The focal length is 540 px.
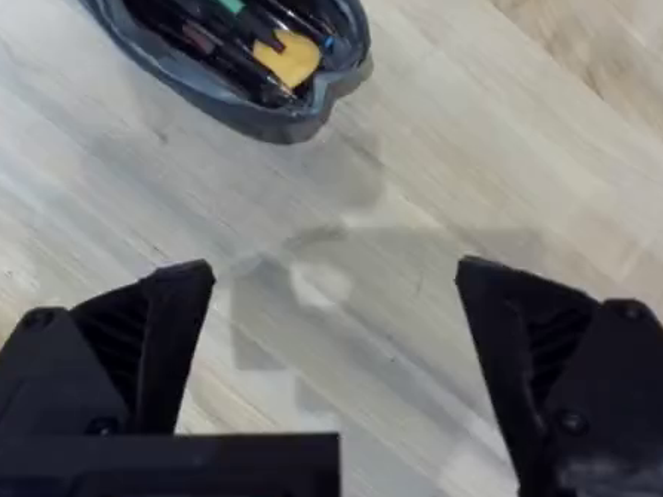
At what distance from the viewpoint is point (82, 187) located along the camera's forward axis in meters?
0.364

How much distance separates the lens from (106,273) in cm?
36.9

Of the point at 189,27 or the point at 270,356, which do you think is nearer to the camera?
the point at 189,27

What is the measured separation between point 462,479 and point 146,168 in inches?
12.14

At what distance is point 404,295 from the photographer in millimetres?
377

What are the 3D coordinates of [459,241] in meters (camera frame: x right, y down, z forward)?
(0.088, -0.005, 0.375)

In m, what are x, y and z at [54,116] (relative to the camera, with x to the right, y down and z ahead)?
(-0.185, -0.088, 0.360)

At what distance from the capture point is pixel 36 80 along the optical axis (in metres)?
0.358

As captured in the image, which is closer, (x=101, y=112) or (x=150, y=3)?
(x=150, y=3)

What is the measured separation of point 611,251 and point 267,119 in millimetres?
253

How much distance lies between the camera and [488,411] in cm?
38.5

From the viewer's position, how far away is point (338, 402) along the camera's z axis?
1.248 ft

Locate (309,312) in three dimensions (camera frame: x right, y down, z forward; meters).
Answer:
(-0.015, 0.044, 0.375)

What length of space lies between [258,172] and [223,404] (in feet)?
0.530

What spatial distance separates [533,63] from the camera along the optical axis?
0.369 meters

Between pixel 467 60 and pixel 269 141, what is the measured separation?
0.146 metres

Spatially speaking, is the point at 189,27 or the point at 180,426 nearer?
the point at 189,27

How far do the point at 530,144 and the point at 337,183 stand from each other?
0.136 m

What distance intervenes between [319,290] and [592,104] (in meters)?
0.228

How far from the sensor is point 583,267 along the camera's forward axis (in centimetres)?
38.0

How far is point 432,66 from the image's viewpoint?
1.202ft
